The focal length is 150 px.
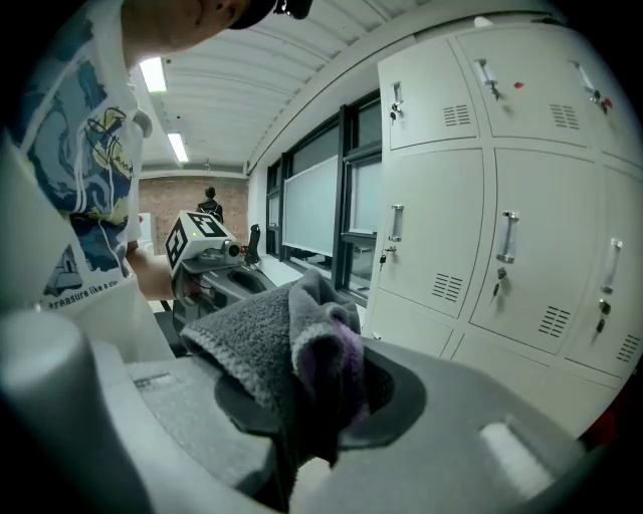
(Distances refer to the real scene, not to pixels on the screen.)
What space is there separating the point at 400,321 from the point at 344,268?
144.6 centimetres

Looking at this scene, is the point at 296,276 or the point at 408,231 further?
the point at 296,276

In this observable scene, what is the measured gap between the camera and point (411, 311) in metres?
0.407

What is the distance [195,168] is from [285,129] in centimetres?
301.5

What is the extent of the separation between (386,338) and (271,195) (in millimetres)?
3534

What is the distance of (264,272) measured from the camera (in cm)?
309.8

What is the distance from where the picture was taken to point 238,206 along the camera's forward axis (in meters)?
3.883

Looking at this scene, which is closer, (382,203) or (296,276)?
(382,203)

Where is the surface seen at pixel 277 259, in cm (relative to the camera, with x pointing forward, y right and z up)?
(324.7, -95.6, -9.3)

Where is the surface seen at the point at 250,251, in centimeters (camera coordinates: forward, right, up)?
(318.4, -157.1, 8.5)

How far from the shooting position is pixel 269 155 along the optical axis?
2.725 m

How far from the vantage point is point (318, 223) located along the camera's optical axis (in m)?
2.061

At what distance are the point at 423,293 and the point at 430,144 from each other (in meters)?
0.420

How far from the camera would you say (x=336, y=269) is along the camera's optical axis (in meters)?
1.813

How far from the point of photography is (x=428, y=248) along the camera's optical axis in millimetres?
359

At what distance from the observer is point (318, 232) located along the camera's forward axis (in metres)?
2.081

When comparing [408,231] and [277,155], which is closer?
[408,231]

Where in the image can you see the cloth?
(263, 345)
